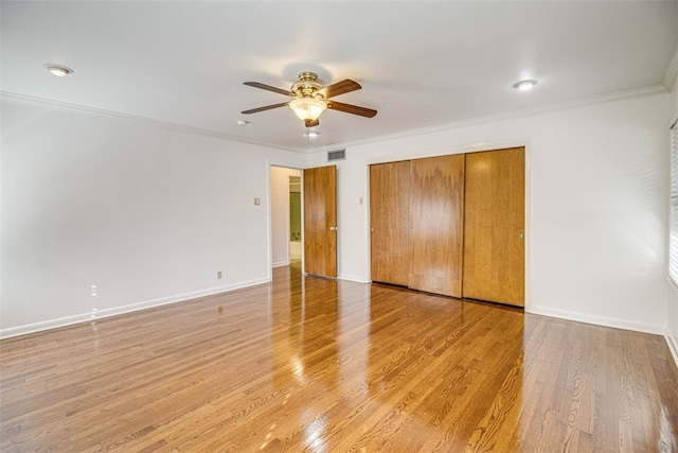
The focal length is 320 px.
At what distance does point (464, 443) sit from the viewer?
5.81 ft

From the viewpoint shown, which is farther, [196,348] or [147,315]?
[147,315]

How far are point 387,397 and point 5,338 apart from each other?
12.6 feet

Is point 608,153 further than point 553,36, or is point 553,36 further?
point 608,153

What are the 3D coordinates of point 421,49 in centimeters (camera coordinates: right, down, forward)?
(61, -132, 239)

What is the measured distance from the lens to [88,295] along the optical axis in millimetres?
3775

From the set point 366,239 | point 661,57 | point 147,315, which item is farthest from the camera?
point 366,239

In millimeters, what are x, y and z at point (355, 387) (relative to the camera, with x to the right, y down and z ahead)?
(118, 1159, 2318)

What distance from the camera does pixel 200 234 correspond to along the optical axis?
15.7ft

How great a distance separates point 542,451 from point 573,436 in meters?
0.27

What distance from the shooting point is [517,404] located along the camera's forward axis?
2109 millimetres

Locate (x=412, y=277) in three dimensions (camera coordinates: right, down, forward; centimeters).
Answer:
(117, 81, 511)

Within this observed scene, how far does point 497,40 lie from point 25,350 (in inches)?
188

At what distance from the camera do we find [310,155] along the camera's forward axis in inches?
251

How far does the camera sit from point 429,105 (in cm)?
369

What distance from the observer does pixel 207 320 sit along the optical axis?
3.77m

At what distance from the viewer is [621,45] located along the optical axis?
2355 mm

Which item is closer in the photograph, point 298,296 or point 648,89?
point 648,89

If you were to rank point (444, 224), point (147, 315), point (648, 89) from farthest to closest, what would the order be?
1. point (444, 224)
2. point (147, 315)
3. point (648, 89)

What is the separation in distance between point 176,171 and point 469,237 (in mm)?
4208

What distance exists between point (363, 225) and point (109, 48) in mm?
4113

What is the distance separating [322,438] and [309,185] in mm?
4938

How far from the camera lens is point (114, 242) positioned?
3.97 m
